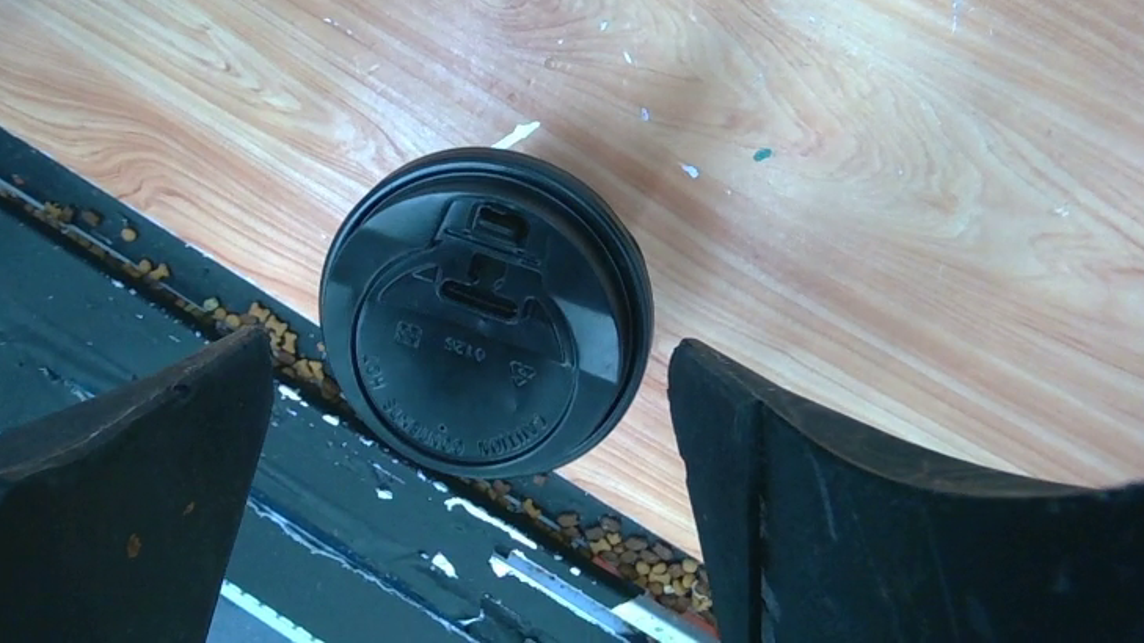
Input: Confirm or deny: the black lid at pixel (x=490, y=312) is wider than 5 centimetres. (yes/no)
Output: yes
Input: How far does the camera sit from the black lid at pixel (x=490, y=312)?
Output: approximately 16.2 centimetres
